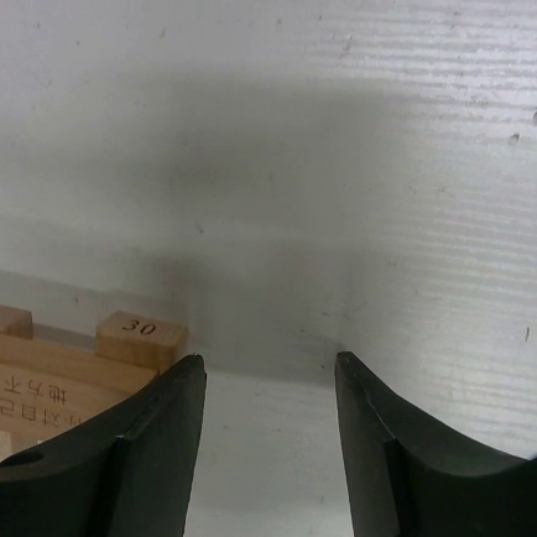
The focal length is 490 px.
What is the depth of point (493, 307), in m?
0.14
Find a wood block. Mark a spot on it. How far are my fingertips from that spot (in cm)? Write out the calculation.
Where the fingertips would meet: pixel (269, 363), depth ≈ 14.9 cm
Wood block: pixel (140, 340), depth ≈ 14.3 cm
Forward = object depth - fingertip depth = 14.3 - 14.9 = -0.6 cm
Right of the fingertips ≈ -3.8 cm
Down from the fingertips ≈ -0.7 cm
Total distance = sqrt(forward^2 + right^2 + down^2) = sqrt((-0.6)^2 + (-3.8)^2 + (-0.7)^2) = 3.9 cm
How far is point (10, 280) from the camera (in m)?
0.16
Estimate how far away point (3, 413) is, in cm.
14.1
